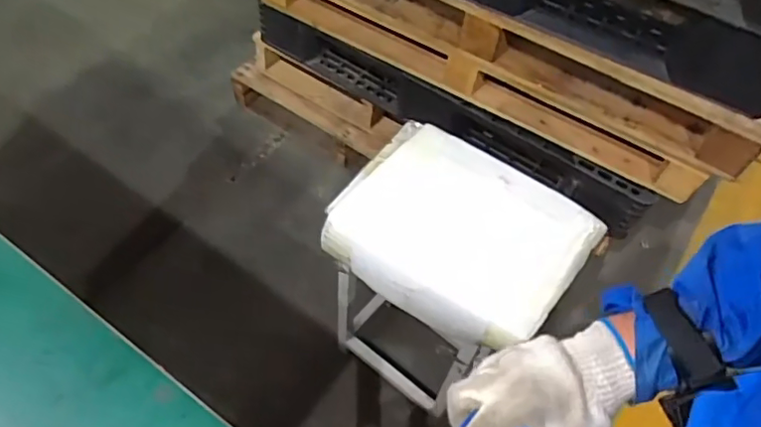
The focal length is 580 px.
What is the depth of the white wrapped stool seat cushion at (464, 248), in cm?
90.6
